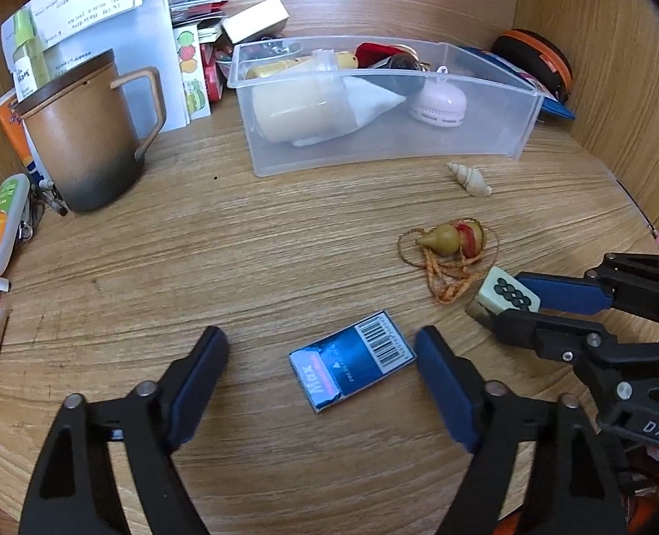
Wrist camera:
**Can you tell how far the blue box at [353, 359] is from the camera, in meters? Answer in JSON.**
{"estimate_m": 0.111}

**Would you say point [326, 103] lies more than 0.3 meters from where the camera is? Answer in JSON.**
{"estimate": false}

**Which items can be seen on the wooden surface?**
The surface holds a mug, a clear plastic container with assorted items, a spiral shell, a beaded cord, and a small box with a barcode.

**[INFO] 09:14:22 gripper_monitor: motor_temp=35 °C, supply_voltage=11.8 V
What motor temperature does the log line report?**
35 °C

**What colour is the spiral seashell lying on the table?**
The seashell is a pale cream or off-white colour.

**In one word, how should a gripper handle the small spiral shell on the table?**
Gently

